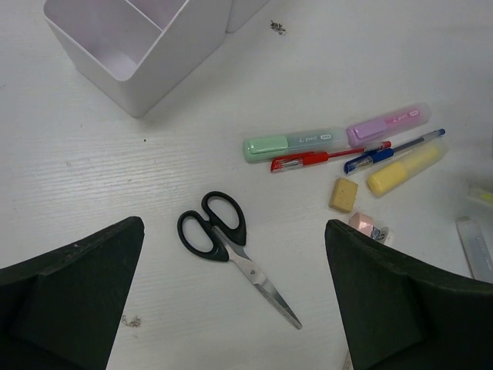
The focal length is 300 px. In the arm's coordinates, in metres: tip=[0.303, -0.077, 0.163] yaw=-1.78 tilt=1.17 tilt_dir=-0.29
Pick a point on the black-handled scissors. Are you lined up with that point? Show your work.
Black-handled scissors: pixel (231, 250)
Where the gripper would land if lowered vertically: (208, 248)
Offset right in the image ≈ 0.022 m
Offset up in the image ≈ -0.002 m
Image right, in the arm's axes = (cos(yaw), sin(yaw)) = (cos(-1.78), sin(-1.78)) = (-0.208, -0.978)
Image up, in the arm's axes = (-sin(yaw), cos(yaw)) = (0.978, -0.208)
Move = offset right * image right + offset up * image up = 0.022 * (-0.208, -0.978) + (-0.002) * (0.978, -0.208) = (-0.007, -0.021) m
Goal = tip + move = (0.303, -0.077) + (-0.007, -0.021) = (0.296, -0.098) m
Length of the move = sqrt((-0.007)^2 + (-0.021)^2) = 0.022 m
Lined up (within 0.02 m)? 0.022 >= 0.02, so no
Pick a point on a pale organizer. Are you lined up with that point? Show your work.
Pale organizer: pixel (146, 85)
Where the gripper would land if lowered vertically: (208, 248)
Offset right in the image ≈ -0.065 m
Offset up in the image ≈ 0.137 m
Image right, in the arm's axes = (cos(yaw), sin(yaw)) = (cos(-1.78), sin(-1.78)) = (-0.208, -0.978)
Image up, in the arm's axes = (-sin(yaw), cos(yaw)) = (0.978, -0.208)
Move = offset right * image right + offset up * image up = -0.065 * (-0.208, -0.978) + 0.137 * (0.978, -0.208) = (0.148, 0.035) m
Goal = tip + move = (0.303, -0.077) + (0.148, 0.035) = (0.451, -0.042) m
Length of the move = sqrt(0.148^2 + 0.035^2) = 0.152 m
Lined up (within 0.02 m)? 0.152 >= 0.02, so no
